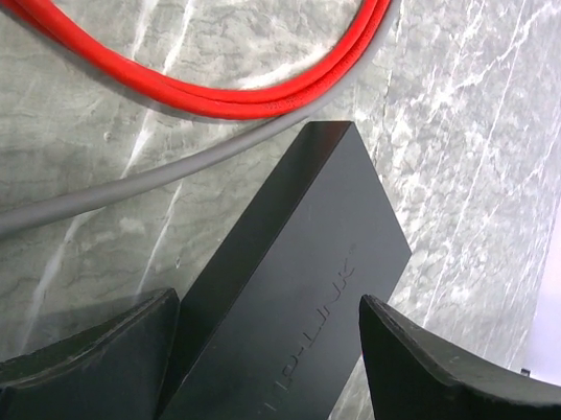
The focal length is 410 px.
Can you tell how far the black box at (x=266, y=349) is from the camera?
160mm
